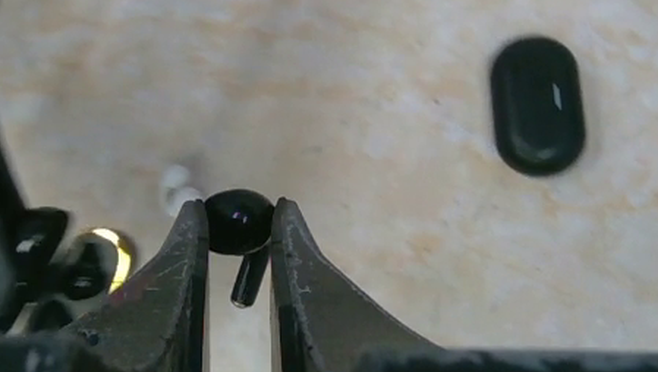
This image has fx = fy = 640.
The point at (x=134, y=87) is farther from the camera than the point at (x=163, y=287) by 26.1 centimetres.
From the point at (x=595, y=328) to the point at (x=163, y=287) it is 25.0 centimetres.
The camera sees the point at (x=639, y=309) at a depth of 29.3 centimetres.
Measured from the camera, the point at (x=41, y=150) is 35.8 centimetres away.
